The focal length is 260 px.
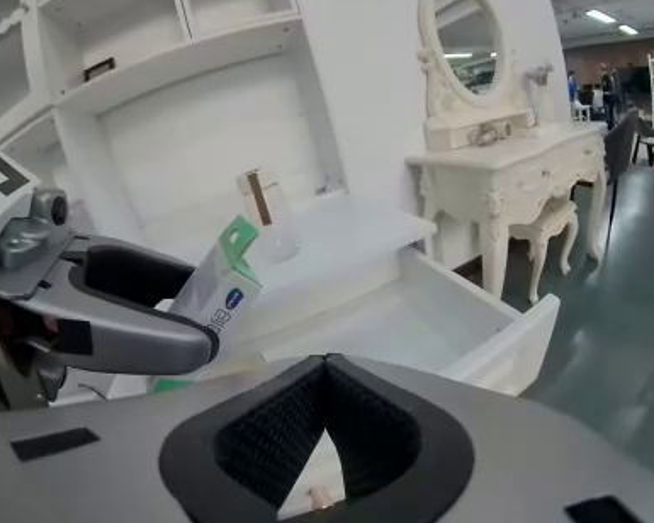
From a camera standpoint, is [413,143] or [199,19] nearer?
[199,19]

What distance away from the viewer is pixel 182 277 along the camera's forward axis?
0.190 metres

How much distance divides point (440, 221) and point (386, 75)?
663 millimetres

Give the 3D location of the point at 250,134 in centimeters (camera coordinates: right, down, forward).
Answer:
(-26.0, -41.8, 77.6)

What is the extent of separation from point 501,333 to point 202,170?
34.89 inches

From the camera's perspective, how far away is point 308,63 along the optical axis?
58.9 cm

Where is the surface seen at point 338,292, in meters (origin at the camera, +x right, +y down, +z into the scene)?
(0.022, 0.059, 0.481)

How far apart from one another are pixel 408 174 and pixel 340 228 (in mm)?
660

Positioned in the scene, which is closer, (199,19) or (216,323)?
(216,323)

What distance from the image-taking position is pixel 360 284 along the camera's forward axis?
0.491 metres

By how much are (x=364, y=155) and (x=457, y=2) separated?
36.74 inches

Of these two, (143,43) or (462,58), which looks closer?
(143,43)

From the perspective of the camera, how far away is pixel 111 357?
10.2 cm

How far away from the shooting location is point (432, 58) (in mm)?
807

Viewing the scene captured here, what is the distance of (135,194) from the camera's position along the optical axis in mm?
736

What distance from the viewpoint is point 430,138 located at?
0.946 meters

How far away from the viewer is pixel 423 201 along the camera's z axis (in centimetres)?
108.1
